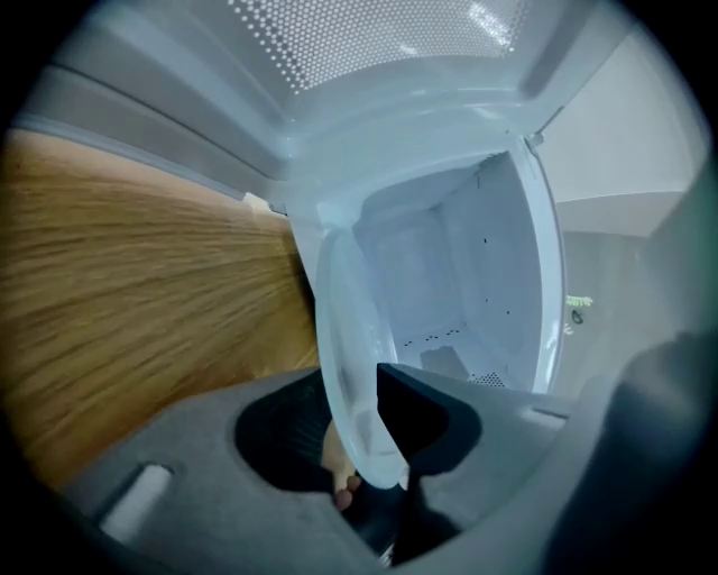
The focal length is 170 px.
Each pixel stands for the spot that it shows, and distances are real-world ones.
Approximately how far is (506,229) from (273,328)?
240 millimetres

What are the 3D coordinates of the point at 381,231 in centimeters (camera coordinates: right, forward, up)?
(5.4, 36.5, 11.6)

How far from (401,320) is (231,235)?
37.6cm

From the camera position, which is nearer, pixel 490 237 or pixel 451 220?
pixel 490 237

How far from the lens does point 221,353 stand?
0.067 meters

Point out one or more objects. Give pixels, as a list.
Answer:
- clear glass turntable plate (349, 325)

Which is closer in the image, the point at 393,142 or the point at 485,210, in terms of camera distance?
the point at 393,142

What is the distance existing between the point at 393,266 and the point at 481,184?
249 millimetres

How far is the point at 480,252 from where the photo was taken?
230 millimetres

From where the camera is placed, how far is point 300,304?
14.8 cm

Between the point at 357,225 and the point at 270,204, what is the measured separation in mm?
177

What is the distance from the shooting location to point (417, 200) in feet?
0.868

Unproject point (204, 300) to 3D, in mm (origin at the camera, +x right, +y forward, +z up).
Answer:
(-75, 66, -8)

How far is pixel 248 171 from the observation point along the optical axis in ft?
0.240

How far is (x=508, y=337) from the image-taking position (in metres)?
0.191

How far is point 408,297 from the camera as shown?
0.384 meters

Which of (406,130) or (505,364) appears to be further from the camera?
(505,364)

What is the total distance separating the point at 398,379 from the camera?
7.4cm
